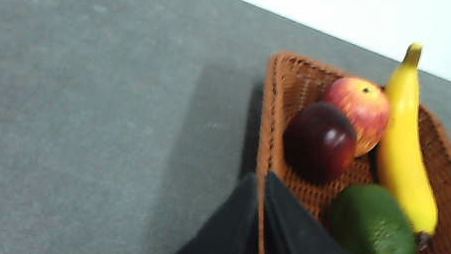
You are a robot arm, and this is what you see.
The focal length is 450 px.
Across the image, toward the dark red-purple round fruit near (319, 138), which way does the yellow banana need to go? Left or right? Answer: left
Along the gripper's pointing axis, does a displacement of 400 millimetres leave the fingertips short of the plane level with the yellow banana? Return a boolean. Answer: false
